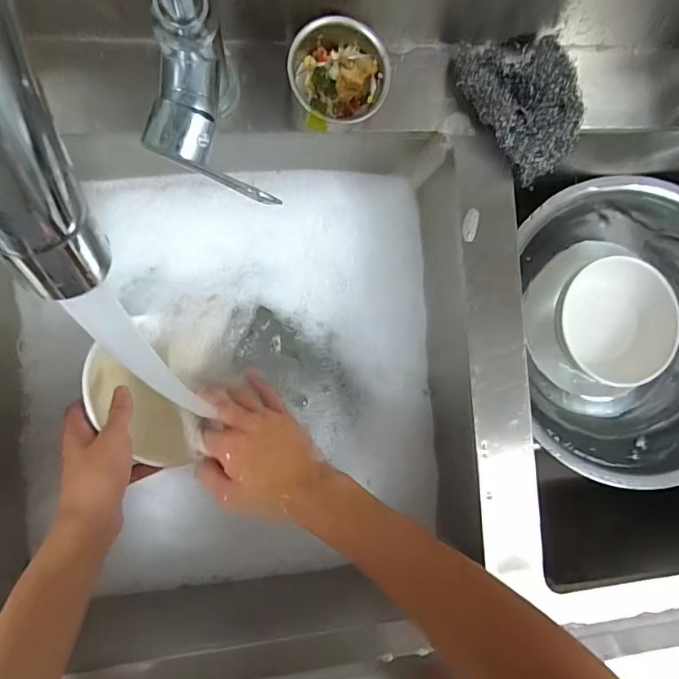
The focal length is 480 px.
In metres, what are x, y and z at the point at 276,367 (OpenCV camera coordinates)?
(-0.067, 0.030, 0.514)

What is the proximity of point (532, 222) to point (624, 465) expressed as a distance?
0.309m

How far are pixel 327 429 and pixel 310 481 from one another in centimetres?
11.6

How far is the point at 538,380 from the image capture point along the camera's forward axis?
0.618 metres

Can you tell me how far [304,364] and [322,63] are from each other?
11.00 inches

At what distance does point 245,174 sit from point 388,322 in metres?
0.209

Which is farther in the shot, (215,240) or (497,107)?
(215,240)

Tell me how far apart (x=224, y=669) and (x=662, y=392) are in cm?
59.3

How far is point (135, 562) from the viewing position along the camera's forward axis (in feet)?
1.521

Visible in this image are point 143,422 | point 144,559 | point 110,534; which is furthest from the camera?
point 143,422

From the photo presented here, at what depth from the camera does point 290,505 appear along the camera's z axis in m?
0.381

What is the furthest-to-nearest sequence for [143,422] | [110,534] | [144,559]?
[143,422] → [144,559] → [110,534]

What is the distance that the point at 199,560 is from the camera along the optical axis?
0.483m

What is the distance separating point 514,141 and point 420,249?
0.143 m

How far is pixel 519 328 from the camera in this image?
0.402 metres

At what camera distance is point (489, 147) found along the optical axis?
0.400 m

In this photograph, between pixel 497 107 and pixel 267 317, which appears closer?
pixel 497 107

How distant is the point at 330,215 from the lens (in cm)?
47.3

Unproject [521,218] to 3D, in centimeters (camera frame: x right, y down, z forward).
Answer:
(21.3, -14.1, 56.2)

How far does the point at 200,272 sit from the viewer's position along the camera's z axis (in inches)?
19.20

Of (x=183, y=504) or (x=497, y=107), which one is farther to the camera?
(x=183, y=504)

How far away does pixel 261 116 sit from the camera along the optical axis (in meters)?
0.413

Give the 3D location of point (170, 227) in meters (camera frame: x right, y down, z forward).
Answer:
(-0.169, -0.112, 0.479)
